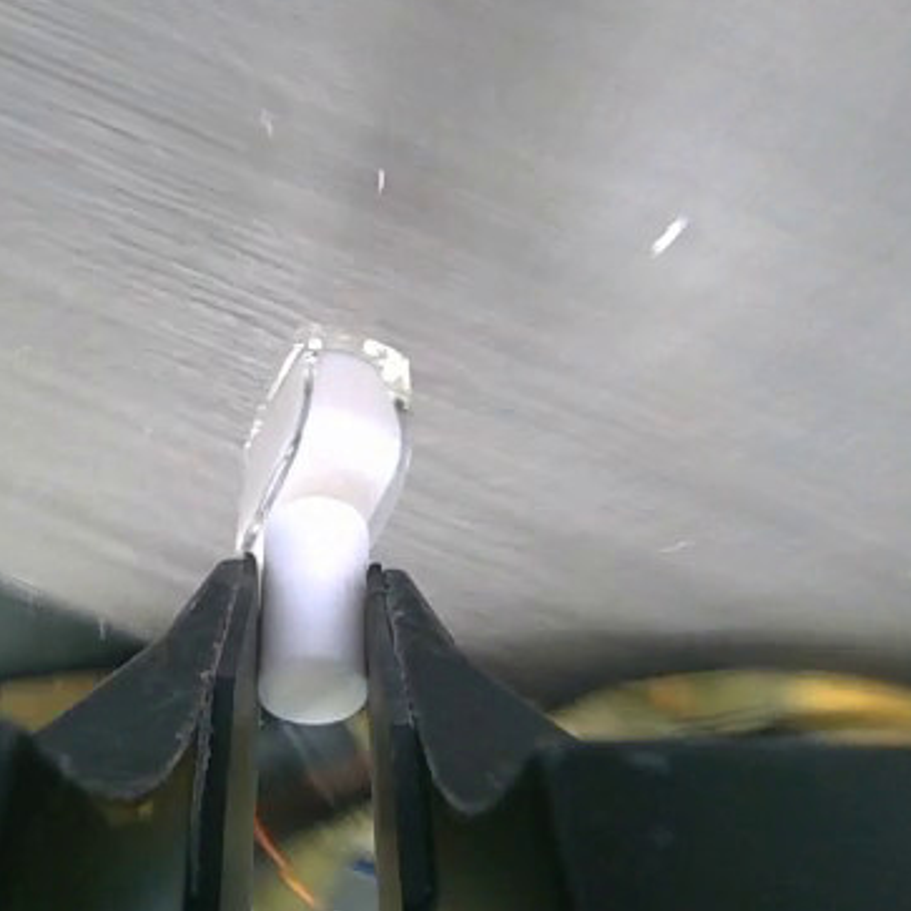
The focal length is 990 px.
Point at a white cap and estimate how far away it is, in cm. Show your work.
Location: (324, 455)
Opposite edges: (242, 514), (375, 538)
Size in the image = √((375 - 242)² + (538 - 514)²) = 135 px
Real size ≈ 2.2 cm
Distance from the camera = focal length × real size / size in the image = 990 × 2.2 / 135 = 16.1 cm
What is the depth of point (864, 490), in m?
0.295
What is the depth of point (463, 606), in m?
0.323
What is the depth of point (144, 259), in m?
0.286
